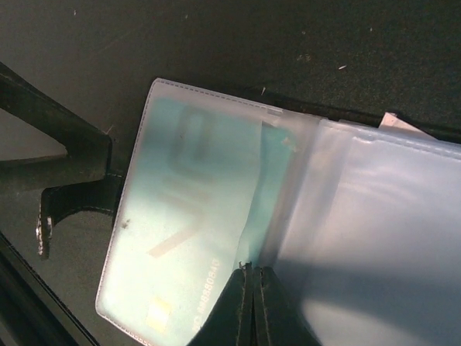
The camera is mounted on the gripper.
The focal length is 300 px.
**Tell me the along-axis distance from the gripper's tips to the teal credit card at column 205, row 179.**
Roughly 1.7 centimetres ahead of the tips.

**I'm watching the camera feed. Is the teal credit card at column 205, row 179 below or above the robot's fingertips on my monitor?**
In the image, the teal credit card at column 205, row 179 is above the robot's fingertips.

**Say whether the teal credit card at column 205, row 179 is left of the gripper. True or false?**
true

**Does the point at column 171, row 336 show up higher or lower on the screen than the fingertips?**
The point at column 171, row 336 is lower in the image.

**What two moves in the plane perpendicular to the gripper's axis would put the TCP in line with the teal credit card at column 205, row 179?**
The gripper should go 1.6 centimetres to the left and 2.8 centimetres up.

